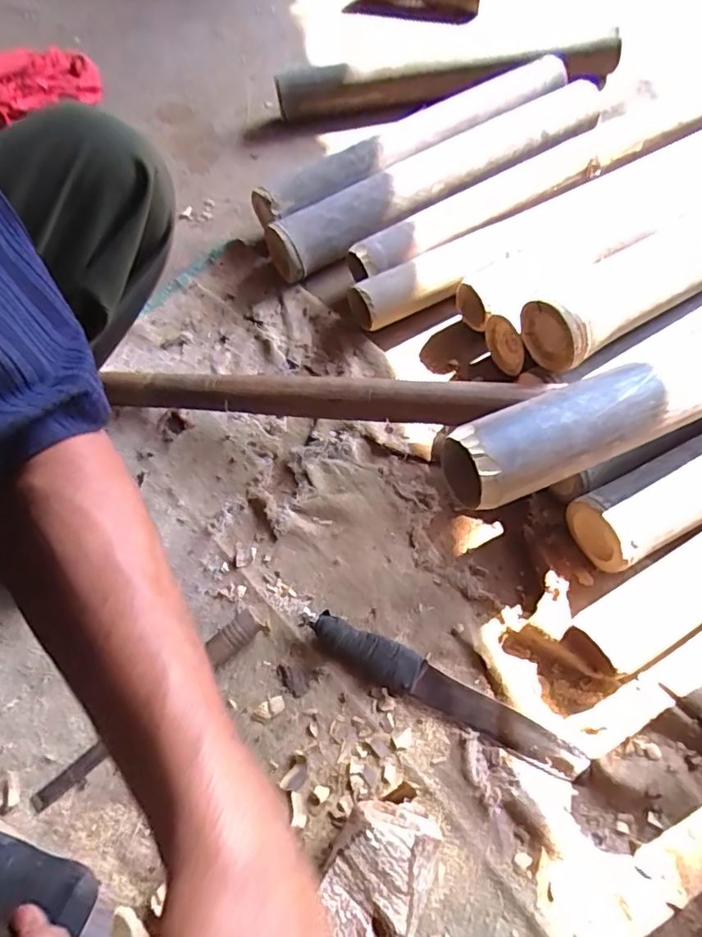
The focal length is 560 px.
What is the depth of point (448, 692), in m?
0.488
